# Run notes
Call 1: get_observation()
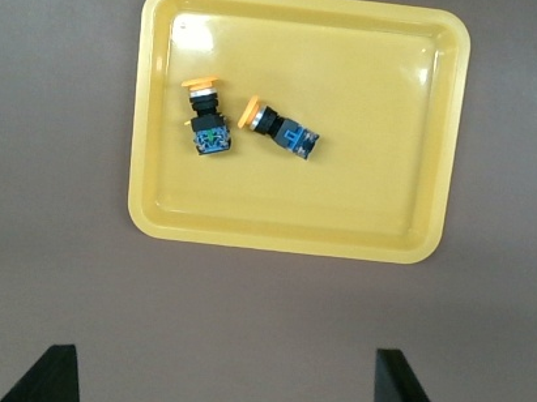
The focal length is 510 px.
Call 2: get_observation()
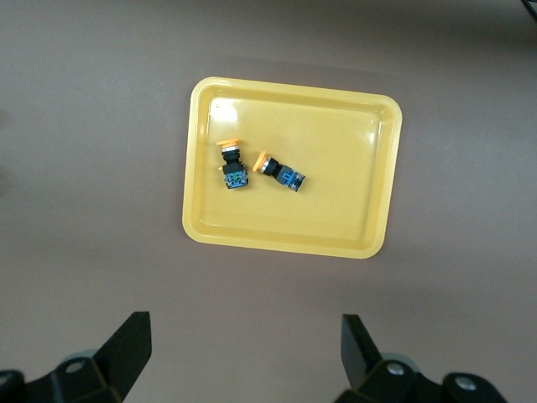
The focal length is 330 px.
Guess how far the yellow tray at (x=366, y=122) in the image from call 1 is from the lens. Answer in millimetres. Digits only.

548

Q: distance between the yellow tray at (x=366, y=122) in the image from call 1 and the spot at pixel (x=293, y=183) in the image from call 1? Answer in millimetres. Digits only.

104

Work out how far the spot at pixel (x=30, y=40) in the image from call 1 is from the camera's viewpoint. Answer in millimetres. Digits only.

531

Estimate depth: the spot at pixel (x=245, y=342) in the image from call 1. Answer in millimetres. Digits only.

589

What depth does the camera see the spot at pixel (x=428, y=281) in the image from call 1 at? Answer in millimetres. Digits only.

577

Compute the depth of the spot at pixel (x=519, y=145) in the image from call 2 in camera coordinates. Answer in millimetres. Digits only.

542

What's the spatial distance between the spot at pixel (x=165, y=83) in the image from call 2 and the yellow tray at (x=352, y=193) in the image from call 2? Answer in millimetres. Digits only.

363

